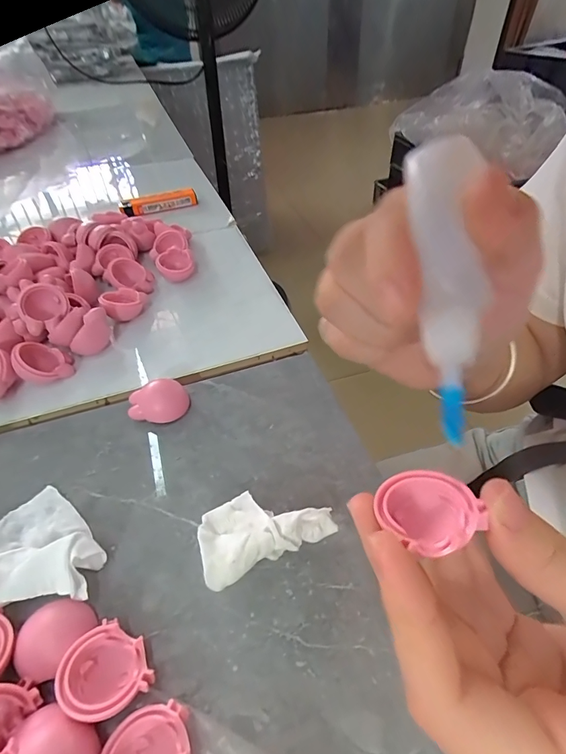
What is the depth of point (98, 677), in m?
0.14
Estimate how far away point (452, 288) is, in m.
0.11
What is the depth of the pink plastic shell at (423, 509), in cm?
12.7
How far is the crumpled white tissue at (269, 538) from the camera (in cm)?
18.6
